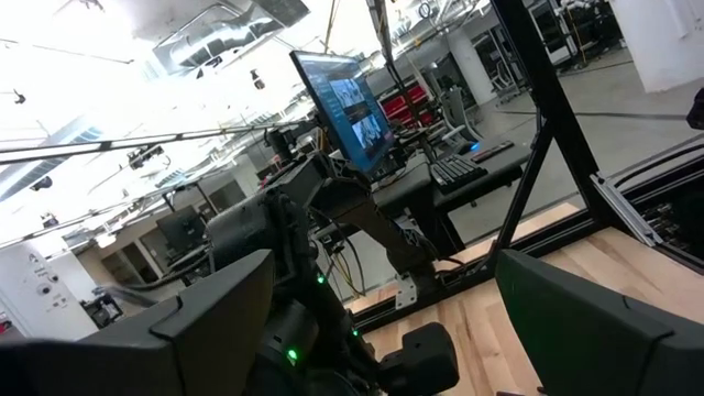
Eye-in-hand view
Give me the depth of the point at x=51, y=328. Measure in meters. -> 4.5
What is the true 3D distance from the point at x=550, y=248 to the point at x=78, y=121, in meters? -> 4.7
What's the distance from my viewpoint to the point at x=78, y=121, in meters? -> 3.8
